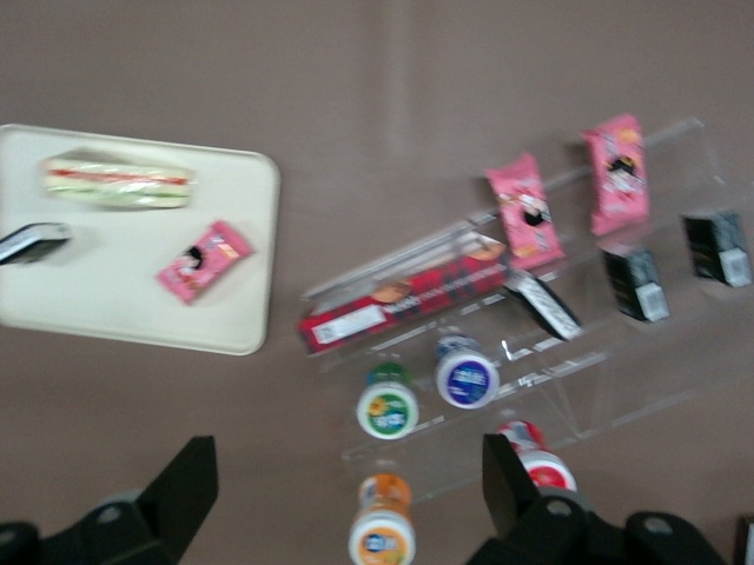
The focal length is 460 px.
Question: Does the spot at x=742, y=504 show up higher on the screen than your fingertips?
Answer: no

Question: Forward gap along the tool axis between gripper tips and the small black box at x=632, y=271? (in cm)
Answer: 29.1

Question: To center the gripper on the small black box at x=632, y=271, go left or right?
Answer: right

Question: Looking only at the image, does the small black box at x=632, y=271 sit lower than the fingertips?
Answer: no

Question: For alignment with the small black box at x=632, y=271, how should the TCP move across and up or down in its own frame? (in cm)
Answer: 25.1 right / 2.8 up

